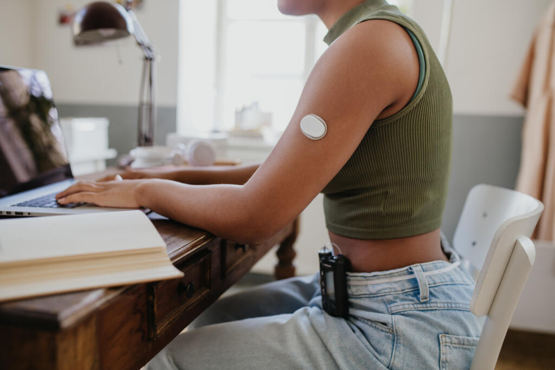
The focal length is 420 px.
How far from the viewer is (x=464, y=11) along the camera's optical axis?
7.11 feet

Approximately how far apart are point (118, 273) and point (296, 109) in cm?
34

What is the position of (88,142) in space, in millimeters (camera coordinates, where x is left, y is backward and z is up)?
(1033, -2270, 233)

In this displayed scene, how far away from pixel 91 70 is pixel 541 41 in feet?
8.24

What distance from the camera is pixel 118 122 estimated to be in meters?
2.65

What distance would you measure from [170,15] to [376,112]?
7.17 feet

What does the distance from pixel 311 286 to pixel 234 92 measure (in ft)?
6.46

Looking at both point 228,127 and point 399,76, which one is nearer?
point 399,76

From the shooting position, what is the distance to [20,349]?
38 cm

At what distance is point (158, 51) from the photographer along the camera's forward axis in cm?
251

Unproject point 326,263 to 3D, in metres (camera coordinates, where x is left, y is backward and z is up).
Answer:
(-0.09, -0.73, -0.14)

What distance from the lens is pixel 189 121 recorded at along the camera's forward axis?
106 inches

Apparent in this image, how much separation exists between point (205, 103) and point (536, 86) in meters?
1.86

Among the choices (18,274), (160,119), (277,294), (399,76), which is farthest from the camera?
(160,119)

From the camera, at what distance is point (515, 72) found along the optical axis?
7.11 ft

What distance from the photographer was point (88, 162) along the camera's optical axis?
91.3 inches

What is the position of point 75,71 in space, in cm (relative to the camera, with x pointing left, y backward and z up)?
(129, -267, 73)

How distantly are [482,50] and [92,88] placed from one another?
230 cm

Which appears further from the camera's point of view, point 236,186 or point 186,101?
point 186,101

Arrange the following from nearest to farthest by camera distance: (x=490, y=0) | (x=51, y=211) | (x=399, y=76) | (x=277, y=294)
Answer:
(x=399, y=76) → (x=51, y=211) → (x=277, y=294) → (x=490, y=0)

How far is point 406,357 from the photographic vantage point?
0.62 metres

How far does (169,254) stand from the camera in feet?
1.82

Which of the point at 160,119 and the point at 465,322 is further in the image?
the point at 160,119
